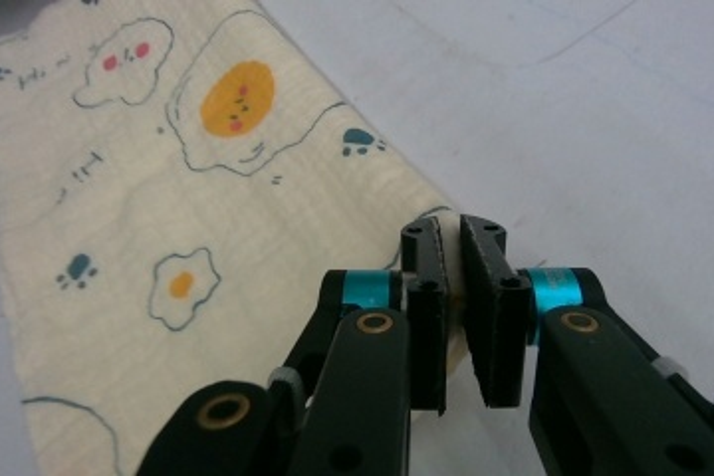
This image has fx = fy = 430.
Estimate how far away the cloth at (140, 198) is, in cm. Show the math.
Physical size: about 15.9 cm
Endpoints: (9, 317), (300, 54)
Apparent size = sqrt((300 - 9)^2 + (317 - 54)^2) = 392 px
Distance from the camera = focal length * physical size / apparent size = 430 * 15.9 / 392 = 17.4 cm
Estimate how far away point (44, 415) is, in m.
0.146
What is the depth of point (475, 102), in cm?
15.7
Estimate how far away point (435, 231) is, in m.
0.102
